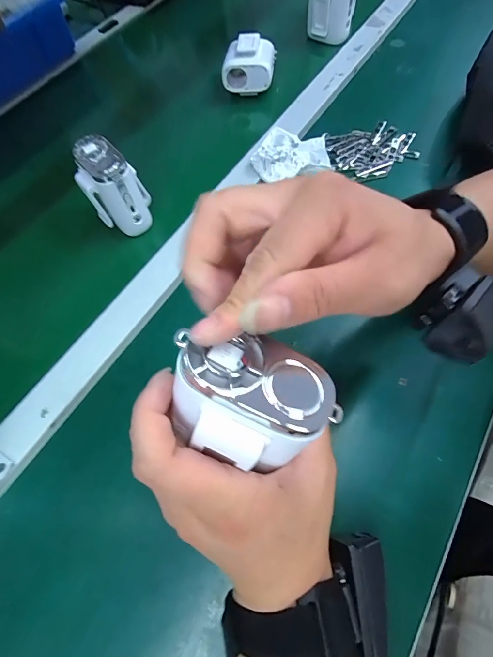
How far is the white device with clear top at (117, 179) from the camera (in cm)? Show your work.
Endpoints: (80, 138), (143, 233)
Actual size ~ 12.0 cm
Apparent size = sqrt((143 - 80)**2 + (233 - 138)**2) = 114 px
Focal length ~ 340 px
Depth = focal length * actual size / apparent size = 340 * 12.0 / 114 = 35.8 cm
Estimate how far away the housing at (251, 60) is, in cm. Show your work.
Endpoints: (249, 32), (249, 96)
Actual size ~ 8.9 cm
Apparent size = 96 - 32 = 64 px
Depth = focal length * actual size / apparent size = 340 * 8.9 / 64 = 47.3 cm
